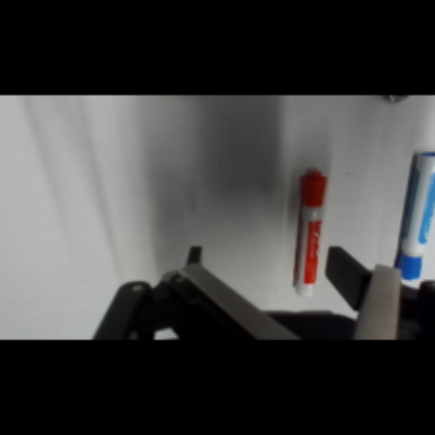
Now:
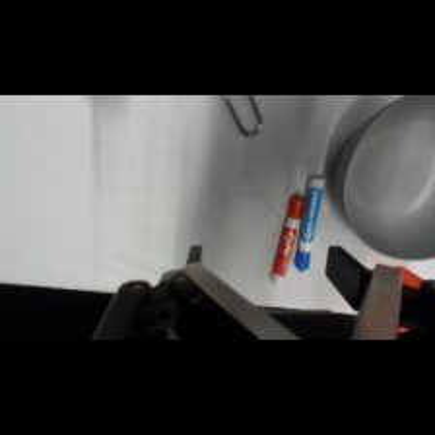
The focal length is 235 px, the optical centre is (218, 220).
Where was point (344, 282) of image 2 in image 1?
on the gripper
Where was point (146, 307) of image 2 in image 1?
on the gripper
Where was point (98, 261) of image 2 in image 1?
hidden
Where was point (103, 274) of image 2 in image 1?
hidden
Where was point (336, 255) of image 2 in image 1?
on the gripper
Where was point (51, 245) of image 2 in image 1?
hidden
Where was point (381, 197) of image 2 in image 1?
out of view
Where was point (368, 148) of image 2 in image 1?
out of view
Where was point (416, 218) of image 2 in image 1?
out of view
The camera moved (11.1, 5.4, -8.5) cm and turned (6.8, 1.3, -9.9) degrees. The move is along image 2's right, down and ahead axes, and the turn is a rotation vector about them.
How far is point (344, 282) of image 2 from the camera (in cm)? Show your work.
In image 1: it moves with the camera, so can't triangulate
Estimated depth ~ 12.7 cm
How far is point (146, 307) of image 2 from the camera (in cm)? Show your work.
In image 1: it moves with the camera, so can't triangulate
Estimated depth ~ 9.6 cm
